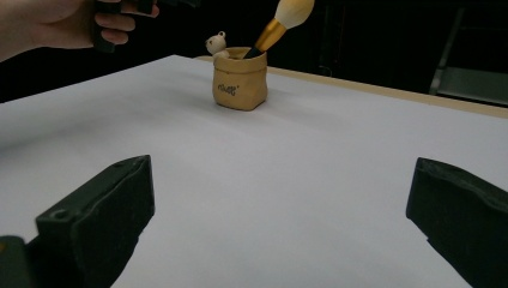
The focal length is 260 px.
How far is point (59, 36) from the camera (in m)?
0.31
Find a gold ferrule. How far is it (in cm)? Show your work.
Pixel: (273, 31)
Edge pixels: (256, 48), (280, 24)
Apparent span = √((280 − 256)² + (48 − 24)²) = 34 px
Real span ≈ 4.6 cm
Distance from the camera = focal length × real span ÷ apparent span = 260 × 4.6 ÷ 34 = 35.2 cm
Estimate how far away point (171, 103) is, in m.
0.43
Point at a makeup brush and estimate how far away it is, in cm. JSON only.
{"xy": [297, 12], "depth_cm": 34.1}
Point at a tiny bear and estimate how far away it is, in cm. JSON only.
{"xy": [216, 42], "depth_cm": 36.3}
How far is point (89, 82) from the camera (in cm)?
56.1
